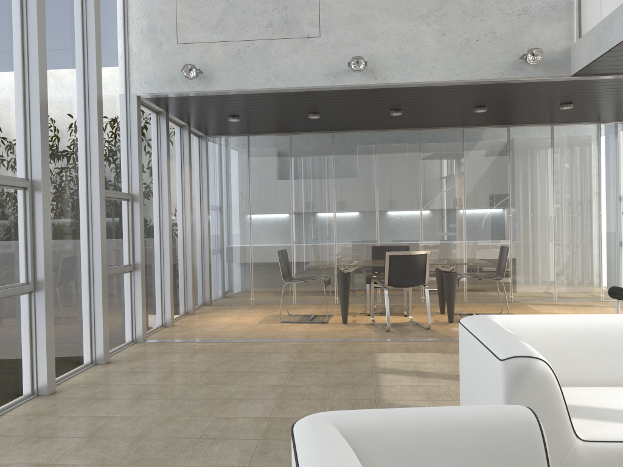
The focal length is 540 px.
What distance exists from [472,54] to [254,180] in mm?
4041

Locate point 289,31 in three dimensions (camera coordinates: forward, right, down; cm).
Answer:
(569, -23, -213)

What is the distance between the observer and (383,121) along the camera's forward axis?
7649 millimetres

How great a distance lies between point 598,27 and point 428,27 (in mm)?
1572

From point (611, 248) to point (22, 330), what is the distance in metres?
7.82

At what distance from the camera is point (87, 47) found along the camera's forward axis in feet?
16.2

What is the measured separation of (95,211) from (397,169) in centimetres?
482

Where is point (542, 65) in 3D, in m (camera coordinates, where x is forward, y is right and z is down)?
(5.49, 2.36, -1.71)

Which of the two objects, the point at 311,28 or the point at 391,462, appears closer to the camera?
the point at 391,462

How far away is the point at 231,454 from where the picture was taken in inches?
115

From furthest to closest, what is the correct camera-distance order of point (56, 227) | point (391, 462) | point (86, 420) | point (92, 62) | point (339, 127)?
point (339, 127) → point (92, 62) → point (56, 227) → point (86, 420) → point (391, 462)

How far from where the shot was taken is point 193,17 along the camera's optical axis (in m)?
5.77

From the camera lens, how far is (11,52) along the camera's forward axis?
153 inches

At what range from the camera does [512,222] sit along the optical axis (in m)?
8.20

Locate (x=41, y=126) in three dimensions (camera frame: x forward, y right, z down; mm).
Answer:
(4035, -2018, -799)

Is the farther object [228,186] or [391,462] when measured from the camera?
[228,186]

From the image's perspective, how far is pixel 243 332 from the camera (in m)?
6.34

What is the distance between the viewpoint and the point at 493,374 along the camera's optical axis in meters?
2.26

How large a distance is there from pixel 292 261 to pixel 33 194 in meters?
4.89

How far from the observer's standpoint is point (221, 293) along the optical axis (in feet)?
28.2

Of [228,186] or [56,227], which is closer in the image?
[56,227]

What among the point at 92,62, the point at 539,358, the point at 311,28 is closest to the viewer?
the point at 539,358

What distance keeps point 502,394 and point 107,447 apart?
2198 mm
